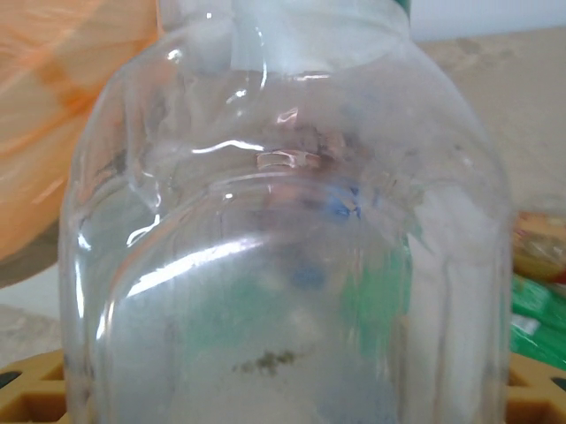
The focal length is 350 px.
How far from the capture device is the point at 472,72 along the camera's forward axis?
1.583 feet

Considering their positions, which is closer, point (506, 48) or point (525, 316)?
point (525, 316)

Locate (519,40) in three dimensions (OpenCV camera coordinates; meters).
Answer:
(0.340, -0.242, 0.491)

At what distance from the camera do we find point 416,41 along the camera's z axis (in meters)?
0.56

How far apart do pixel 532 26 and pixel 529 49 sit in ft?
0.18

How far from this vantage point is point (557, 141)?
0.39 meters

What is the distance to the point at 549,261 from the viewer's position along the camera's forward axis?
0.911 ft

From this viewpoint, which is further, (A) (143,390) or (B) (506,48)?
(B) (506,48)

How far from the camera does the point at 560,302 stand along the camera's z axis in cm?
27.1

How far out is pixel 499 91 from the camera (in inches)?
17.74

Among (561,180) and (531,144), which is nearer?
(561,180)

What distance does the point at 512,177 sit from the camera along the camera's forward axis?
379mm

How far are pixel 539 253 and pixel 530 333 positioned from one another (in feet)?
0.22

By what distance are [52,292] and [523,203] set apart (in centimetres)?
59.6

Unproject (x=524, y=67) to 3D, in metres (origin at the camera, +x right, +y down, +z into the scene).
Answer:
(0.326, -0.190, 0.461)

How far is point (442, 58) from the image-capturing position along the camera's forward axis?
516 mm

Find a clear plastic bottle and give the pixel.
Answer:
(283, 221)

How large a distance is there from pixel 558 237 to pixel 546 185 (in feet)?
0.37
